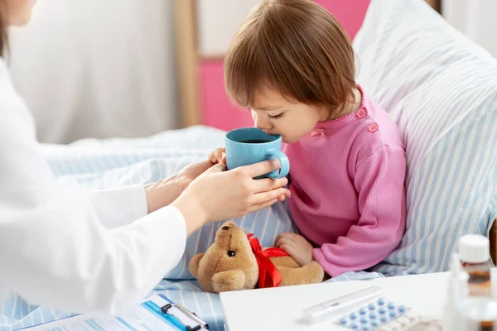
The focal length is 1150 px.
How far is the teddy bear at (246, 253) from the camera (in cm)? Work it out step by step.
Edge pixels: (192, 275), (318, 263)
Physical size ≈ 18.0 cm
Size in pixels = sqrt((318 - 192)^2 + (275 - 263)^2) = 127 px
Distance from the camera = focal length * physical size / size in pixels = 1150 * 18.0 / 127 = 163.0 cm
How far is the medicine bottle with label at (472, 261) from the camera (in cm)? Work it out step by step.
Edge pixels: (472, 234), (475, 295)
Physical size ≈ 7.0 cm
Size in pixels = sqrt((475 - 472)^2 + (295 - 234)^2) = 61 px
Distance from the camera = focal length * physical size / size in pixels = 1150 * 7.0 / 61 = 132.0 cm
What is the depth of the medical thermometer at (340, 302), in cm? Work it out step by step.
Edge pixels: (299, 320), (381, 291)
Physical size ≈ 10.6 cm
Size in pixels = sqrt((381 - 299)^2 + (320 - 291)^2) = 87 px
Distance from the camera = focal length * physical size / size in pixels = 1150 * 10.6 / 87 = 140.1 cm
